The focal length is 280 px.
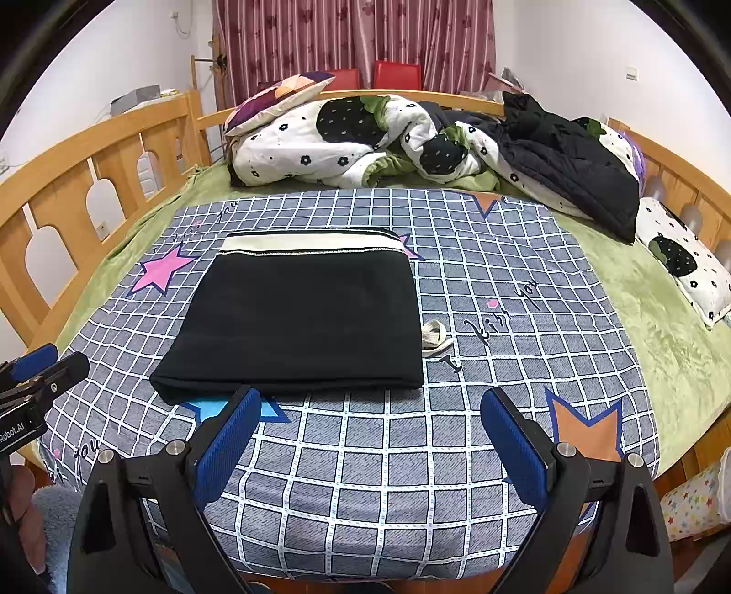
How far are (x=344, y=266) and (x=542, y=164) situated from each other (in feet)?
2.20

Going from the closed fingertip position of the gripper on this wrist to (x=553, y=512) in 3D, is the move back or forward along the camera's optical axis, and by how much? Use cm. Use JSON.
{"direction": "back", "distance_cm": 8.6}

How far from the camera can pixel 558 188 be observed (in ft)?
1.99

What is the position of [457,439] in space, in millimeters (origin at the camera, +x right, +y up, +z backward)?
(87, -128, -252)

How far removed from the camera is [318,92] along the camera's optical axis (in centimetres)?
63.5

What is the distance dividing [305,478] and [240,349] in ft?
0.51

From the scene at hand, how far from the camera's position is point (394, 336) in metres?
0.30

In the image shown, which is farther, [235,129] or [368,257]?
[235,129]

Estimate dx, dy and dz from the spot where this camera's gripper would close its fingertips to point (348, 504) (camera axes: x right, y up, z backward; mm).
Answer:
(-20, -134, -77)

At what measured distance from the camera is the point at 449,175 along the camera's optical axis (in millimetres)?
682

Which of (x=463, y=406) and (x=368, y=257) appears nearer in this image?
(x=463, y=406)

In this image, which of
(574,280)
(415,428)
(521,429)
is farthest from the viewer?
(574,280)

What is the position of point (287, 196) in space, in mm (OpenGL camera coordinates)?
(-201, 278, -625)

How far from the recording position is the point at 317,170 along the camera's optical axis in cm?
63.9

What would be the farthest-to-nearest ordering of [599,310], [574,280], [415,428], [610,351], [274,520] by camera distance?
[574,280], [599,310], [610,351], [415,428], [274,520]

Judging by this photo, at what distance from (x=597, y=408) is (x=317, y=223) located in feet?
1.91

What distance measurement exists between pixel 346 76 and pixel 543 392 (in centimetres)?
233.4

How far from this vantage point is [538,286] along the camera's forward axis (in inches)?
16.69

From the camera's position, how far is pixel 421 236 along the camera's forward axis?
1.678 ft

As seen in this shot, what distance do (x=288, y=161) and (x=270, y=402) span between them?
58.2 centimetres

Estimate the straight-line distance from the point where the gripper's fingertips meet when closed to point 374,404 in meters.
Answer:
0.17

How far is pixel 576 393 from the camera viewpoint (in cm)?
27.5

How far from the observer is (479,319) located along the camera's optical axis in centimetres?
37.2

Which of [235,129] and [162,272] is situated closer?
[162,272]

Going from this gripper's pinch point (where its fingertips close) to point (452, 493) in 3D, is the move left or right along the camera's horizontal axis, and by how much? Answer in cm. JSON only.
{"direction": "right", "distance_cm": 7.4}

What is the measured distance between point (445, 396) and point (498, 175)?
706 millimetres

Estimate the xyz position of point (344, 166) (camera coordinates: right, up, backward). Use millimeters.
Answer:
(-64, 360, -633)
